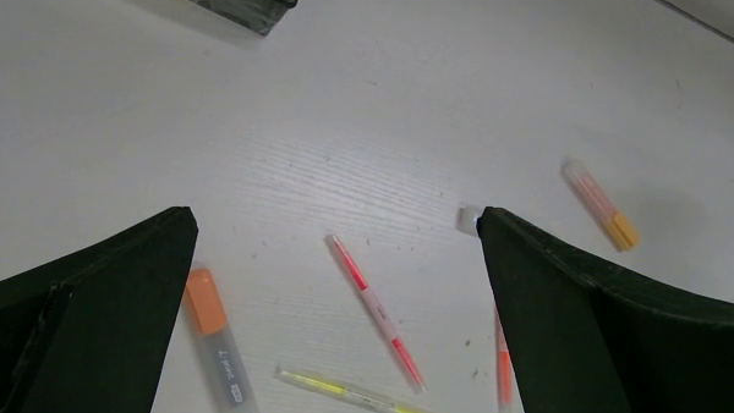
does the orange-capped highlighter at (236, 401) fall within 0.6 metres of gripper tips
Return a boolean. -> True
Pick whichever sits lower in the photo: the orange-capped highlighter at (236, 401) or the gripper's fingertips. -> The orange-capped highlighter at (236, 401)
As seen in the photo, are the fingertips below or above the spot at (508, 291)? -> Above
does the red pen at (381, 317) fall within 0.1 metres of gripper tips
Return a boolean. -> False
